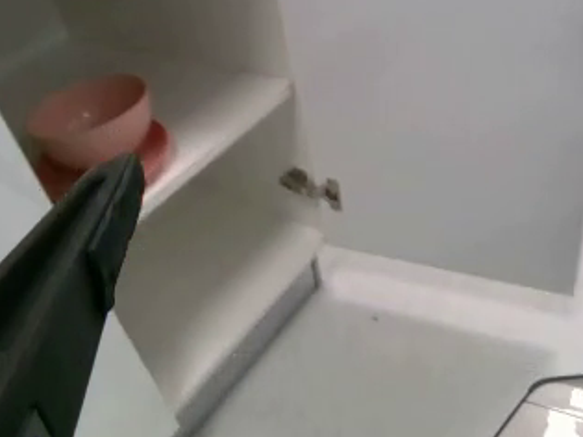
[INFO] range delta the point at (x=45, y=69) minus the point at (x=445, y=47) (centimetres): 31.6
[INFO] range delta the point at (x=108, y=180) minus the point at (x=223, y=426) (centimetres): -78.3
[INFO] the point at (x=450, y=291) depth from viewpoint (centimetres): 101.1
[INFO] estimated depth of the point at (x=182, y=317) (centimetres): 90.7
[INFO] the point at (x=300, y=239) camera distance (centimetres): 99.4
